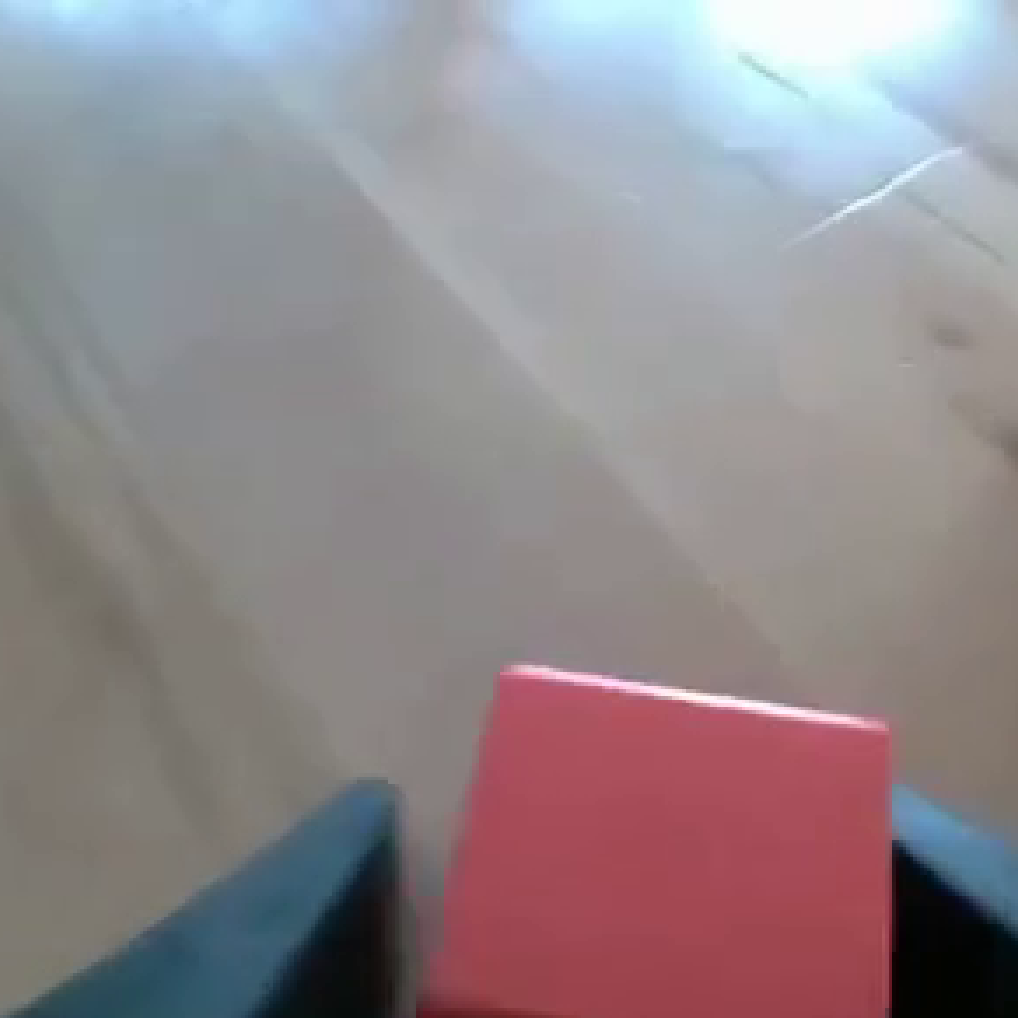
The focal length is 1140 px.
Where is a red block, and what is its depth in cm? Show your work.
Position in the image: (652, 1016)
Edge pixels: (445, 893), (885, 956)
Size in the image = sqrt((885 - 445)**2 + (956 - 893)**2) = 444 px
Real size ~ 3.0 cm
Distance = focal length * real size / size in the image = 1140 * 3.0 / 444 = 7.7 cm
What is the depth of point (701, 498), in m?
0.138
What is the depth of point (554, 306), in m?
0.158
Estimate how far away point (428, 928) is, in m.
0.107
